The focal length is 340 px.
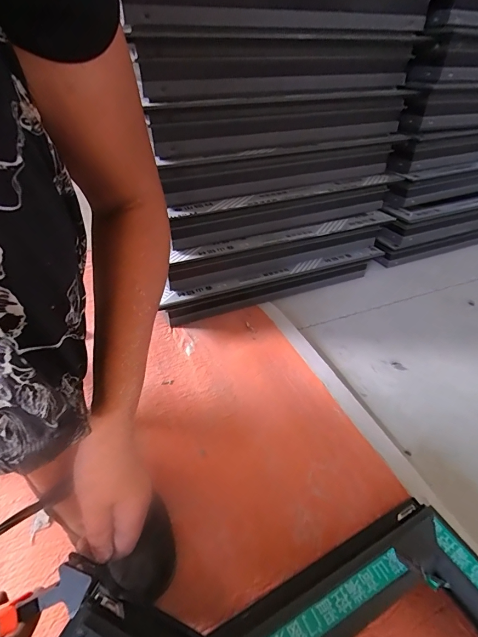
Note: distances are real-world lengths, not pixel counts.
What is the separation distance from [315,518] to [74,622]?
27.0cm

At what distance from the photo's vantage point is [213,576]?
36.5cm

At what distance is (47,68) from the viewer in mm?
169

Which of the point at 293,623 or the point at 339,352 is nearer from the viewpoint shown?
the point at 293,623

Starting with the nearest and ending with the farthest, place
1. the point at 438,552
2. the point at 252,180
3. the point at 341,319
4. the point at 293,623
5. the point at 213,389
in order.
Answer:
the point at 293,623 → the point at 438,552 → the point at 213,389 → the point at 252,180 → the point at 341,319

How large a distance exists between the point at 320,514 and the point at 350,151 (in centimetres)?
65.2

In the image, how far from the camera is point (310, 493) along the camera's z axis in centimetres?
43.5

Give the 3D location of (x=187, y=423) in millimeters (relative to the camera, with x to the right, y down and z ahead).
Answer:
(-78, 157, 511)

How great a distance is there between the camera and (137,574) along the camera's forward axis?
34.2 cm

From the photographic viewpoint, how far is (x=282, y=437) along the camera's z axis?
50.0 cm

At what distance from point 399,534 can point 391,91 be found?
727mm

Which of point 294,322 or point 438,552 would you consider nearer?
point 438,552

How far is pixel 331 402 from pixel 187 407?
0.229m

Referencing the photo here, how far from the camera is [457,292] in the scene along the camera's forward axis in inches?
32.05

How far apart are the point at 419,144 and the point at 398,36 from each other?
0.672 feet

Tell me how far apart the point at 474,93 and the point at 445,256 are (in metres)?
0.404

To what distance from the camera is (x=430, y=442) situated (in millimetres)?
499

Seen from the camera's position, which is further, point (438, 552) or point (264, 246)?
point (264, 246)

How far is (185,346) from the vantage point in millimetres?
653

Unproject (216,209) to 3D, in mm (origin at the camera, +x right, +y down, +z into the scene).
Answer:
(-38, -190, 591)

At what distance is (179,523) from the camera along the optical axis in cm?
40.7

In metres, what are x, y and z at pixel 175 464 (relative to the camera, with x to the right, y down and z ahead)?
(-0.086, 0.198, 0.461)

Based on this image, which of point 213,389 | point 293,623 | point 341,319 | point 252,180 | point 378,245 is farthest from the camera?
point 378,245
